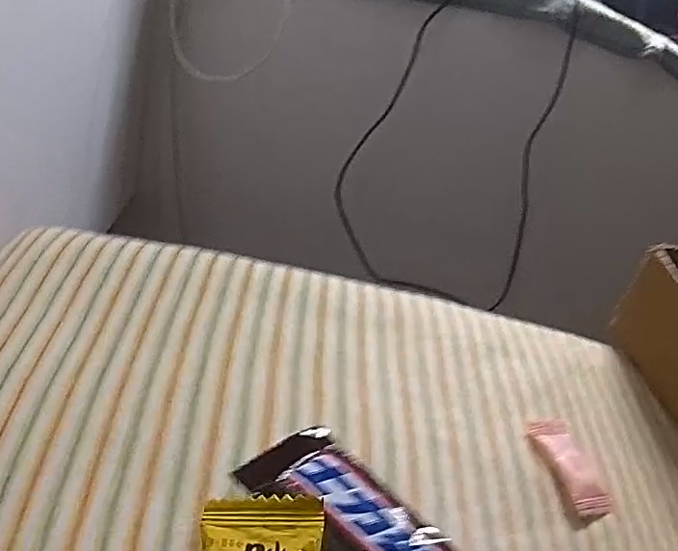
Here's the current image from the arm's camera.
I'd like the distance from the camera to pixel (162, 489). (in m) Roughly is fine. 0.17 meters.
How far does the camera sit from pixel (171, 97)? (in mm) 557 millimeters.
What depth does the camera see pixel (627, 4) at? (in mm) 1159 millimeters.
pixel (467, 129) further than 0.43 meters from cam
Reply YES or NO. YES.
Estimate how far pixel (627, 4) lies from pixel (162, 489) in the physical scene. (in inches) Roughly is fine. 56 inches.
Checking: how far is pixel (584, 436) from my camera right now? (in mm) 252 millimeters.
